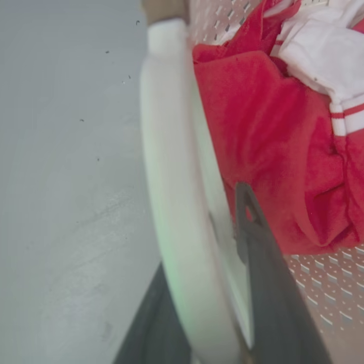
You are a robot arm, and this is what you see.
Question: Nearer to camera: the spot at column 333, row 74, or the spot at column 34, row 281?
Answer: spot at column 333, row 74

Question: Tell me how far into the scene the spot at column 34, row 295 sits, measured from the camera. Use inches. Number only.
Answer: 10

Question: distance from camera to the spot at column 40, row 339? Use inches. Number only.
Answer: 10

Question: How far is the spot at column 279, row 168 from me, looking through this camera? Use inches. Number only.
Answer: 6

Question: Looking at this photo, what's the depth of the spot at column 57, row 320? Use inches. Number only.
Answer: 10

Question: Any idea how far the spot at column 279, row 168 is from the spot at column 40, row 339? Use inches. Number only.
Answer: 10

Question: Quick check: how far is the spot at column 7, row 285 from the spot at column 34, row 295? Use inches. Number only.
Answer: 1

